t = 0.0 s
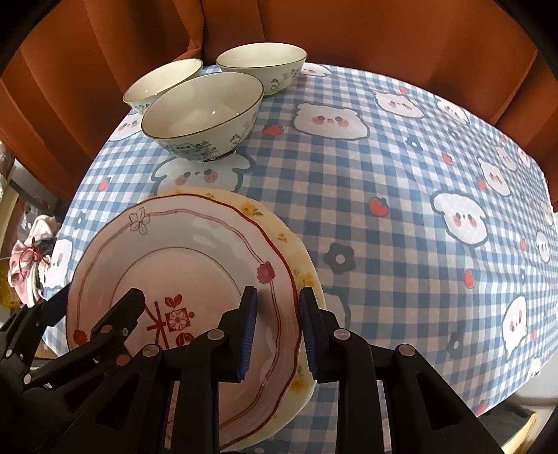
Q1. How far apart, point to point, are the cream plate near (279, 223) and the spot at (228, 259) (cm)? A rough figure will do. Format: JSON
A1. {"estimate_cm": 4}

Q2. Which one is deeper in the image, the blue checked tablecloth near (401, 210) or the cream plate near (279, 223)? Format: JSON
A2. {"estimate": "blue checked tablecloth"}

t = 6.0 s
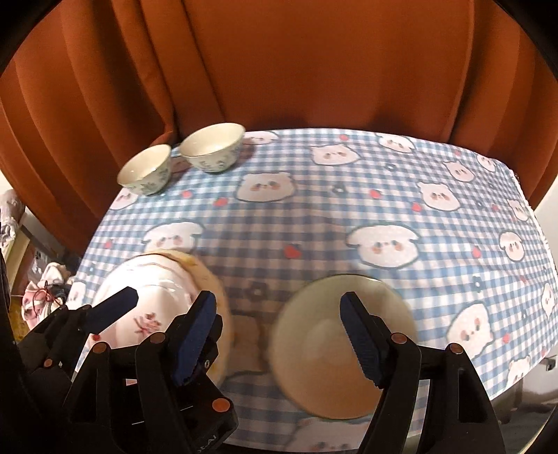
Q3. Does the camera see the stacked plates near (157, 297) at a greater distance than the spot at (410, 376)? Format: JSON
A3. {"estimate": true}

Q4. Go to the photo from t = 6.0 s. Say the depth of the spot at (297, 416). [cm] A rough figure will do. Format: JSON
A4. {"estimate_cm": 17}

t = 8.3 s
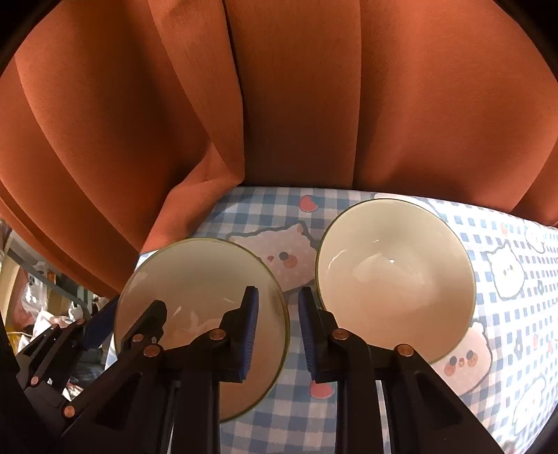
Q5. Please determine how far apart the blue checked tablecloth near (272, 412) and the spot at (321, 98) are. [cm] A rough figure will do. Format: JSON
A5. {"estimate_cm": 26}

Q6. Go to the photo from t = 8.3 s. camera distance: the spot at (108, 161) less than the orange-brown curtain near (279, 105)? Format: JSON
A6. {"estimate": false}

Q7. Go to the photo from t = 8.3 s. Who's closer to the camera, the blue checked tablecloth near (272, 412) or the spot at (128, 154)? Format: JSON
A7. {"estimate": "blue checked tablecloth near (272, 412)"}

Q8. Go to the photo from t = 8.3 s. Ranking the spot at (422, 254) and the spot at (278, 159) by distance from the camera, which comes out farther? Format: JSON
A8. {"estimate": "spot at (278, 159)"}

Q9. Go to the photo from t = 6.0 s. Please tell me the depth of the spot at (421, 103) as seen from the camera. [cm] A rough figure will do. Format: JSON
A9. {"estimate_cm": 35}

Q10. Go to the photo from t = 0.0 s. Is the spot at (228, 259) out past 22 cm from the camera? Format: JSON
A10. {"estimate": false}

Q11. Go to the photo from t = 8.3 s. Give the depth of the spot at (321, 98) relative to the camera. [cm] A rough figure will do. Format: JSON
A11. {"estimate_cm": 15}

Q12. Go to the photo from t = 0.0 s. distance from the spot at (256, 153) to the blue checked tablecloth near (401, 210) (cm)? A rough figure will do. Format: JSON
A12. {"estimate_cm": 17}

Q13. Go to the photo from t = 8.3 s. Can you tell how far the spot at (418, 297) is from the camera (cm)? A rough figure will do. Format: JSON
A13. {"estimate_cm": 14}

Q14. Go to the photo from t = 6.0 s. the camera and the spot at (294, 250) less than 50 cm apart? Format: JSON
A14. {"estimate": true}

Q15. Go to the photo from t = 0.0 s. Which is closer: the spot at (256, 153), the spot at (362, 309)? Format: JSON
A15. {"estimate": "spot at (362, 309)"}

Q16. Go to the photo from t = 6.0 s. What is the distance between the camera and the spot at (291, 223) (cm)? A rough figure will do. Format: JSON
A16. {"estimate_cm": 31}

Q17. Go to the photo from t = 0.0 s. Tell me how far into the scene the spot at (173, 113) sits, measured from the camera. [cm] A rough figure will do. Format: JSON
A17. {"estimate_cm": 19}

